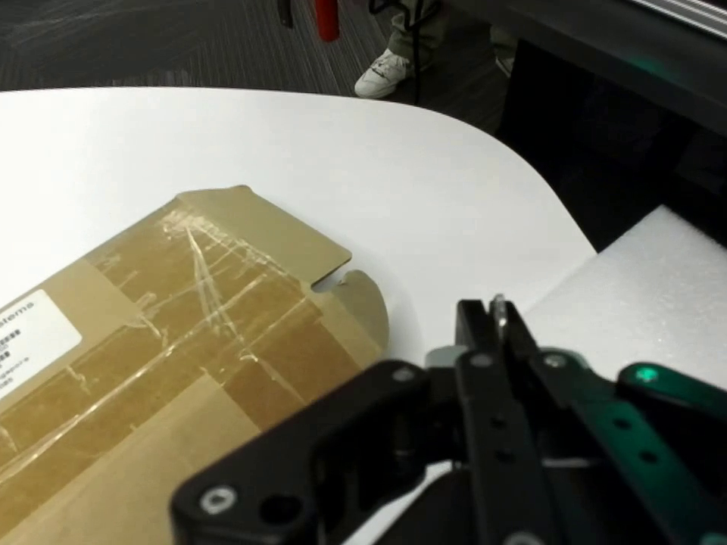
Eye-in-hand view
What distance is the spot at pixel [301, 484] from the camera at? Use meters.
Close to 0.090 m.
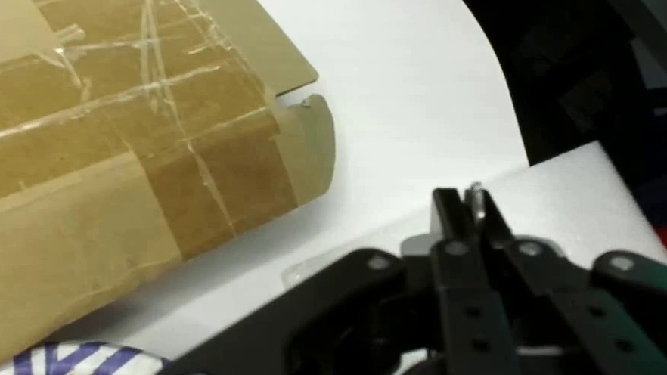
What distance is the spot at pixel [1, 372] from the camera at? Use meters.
Close to 0.169 m.
